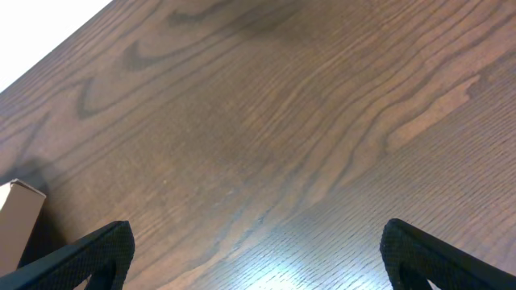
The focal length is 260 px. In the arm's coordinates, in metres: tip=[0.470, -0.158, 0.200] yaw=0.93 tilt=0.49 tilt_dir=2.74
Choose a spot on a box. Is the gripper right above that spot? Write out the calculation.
Box: at (22, 200)
Going straight down, the gripper lands at: (279, 183)
Offset right in the picture: about -0.297 m
Offset up in the picture: about -0.023 m
Picture right, in the arm's axes = (cos(yaw), sin(yaw)) = (cos(0.93), sin(0.93)) = (0.598, 0.802)
Picture up, in the arm's axes = (-sin(yaw), cos(yaw)) = (-0.802, 0.598)
Move = offset right * picture right + offset up * picture up = -0.297 * (0.598, 0.802) + (-0.023) * (-0.802, 0.598) = (-0.159, -0.252) m
Goal = tip + move = (0.470, -0.158) + (-0.159, -0.252) = (0.311, -0.410) m
Distance to move = sqrt((-0.159)^2 + (-0.252)^2) = 0.298 m
Lined up (within 0.02 m)? 0.298 >= 0.02, so no
